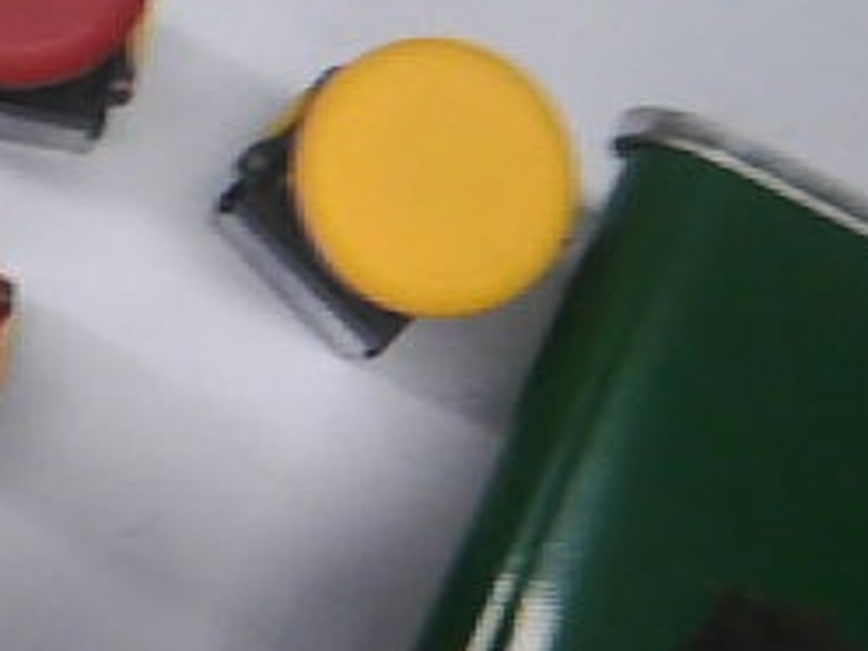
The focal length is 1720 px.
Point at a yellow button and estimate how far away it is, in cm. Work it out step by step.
Location: (439, 176)
Endpoints: (372, 52), (497, 302)
Size in the image = sqrt((497 - 372)**2 + (302 - 52)**2) = 280 px
Actual size ~ 3.8 cm
Depth = focal length * actual size / size in the image = 1720 * 3.8 / 280 = 23.3 cm
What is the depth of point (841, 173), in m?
0.319
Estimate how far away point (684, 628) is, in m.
0.238
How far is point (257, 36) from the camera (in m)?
0.308
